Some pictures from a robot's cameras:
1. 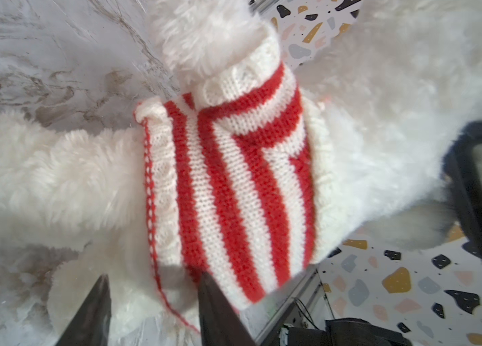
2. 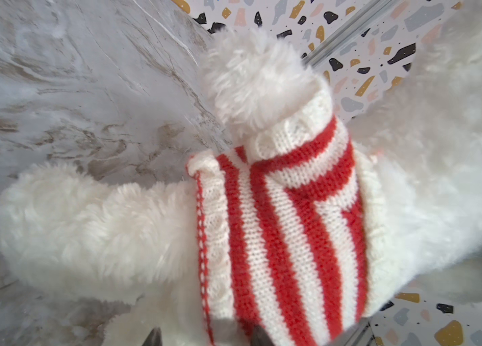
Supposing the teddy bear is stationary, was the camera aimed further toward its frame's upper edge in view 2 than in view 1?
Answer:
yes
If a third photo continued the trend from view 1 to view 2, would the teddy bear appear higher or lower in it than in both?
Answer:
lower
